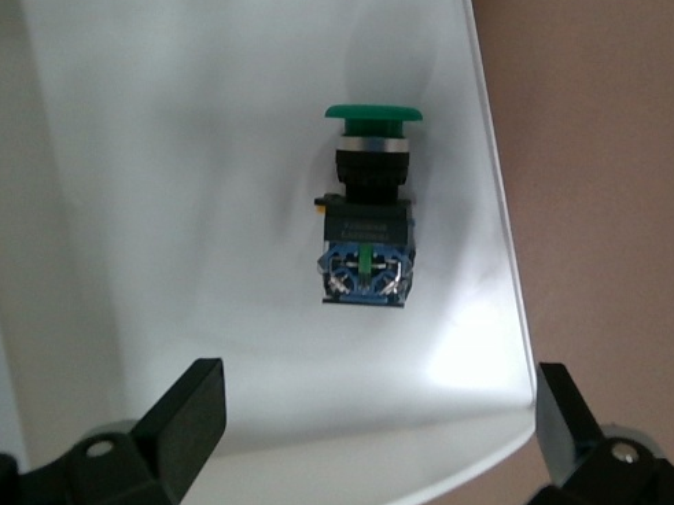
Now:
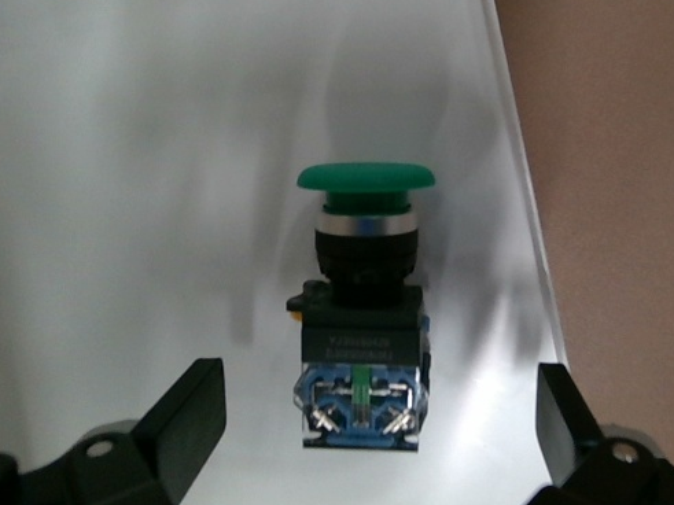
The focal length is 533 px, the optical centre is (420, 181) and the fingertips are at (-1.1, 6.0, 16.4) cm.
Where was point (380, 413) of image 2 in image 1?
[378, 280]
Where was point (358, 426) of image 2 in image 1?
[362, 288]
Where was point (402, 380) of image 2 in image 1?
[394, 256]
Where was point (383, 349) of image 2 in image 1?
[382, 232]
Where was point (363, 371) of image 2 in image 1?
[367, 248]
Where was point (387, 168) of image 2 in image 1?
[388, 107]
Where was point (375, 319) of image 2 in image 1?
[377, 212]
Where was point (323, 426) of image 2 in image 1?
[337, 288]
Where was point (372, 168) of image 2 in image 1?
[378, 106]
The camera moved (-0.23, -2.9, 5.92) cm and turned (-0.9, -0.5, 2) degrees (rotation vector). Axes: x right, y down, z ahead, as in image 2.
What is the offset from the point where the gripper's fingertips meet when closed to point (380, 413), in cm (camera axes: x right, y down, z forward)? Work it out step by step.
In image 1: (378, 280)
Lens distortion: small
Without the rotation = (378, 280) rotated by (0.9, 0.5, -2) degrees = (386, 273)
Disparity in y = 273 - 413 = -140 px
Pixels from centre = 273 - 181 = 92 px
Depth = (focal length * move down - pixels from centre * move ahead) / disparity = (533 * (-2.9) - 92 * 5.92) / (-140) = (-1545.7 - 544.64) / (-140) = -2090.34 / (-140) = 14.9 cm
Right of the camera = (x - centre x) * depth / focal length = (380 - 420) * 14.9 / 533 = -1.1 cm
Down from the camera = (y - centre y) * depth / focal length = (413 - 181) * 14.9 / 533 = 6.5 cm
From the fingertips = (right, down, depth) - fingertips = (-1.1, 6.5, 14.9) - (-1.1, 6.0, 16.4) = (0.0, 0.5, -1.5) cm
Is that point where the fingertips would close? yes
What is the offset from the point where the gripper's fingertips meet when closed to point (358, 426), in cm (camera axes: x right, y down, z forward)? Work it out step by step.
In image 1: (362, 288)
Lens distortion: small
Without the rotation = (362, 288) rotated by (0.9, 0.5, -2) degrees = (370, 281)
Disparity in y = 281 - 426 = -145 px
Pixels from centre = 281 - 181 = 100 px
Depth = (focal length * move down - pixels from centre * move ahead) / disparity = (533 * (-2.9) - 100 * 5.92) / (-145) = (-1545.7 - 592) / (-145) = -2137.7 / (-145) = 14.7 cm
Right of the camera = (x - centre x) * depth / focal length = (358 - 420) * 14.7 / 533 = -1.7 cm
Down from the camera = (y - centre y) * depth / focal length = (426 - 181) * 14.7 / 533 = 6.8 cm
From the fingertips = (right, down, depth) - fingertips = (-1.7, 6.8, 14.7) - (-1.1, 6.0, 16.4) = (-0.6, 0.8, -1.7) cm
Is that point where the fingertips would close? yes
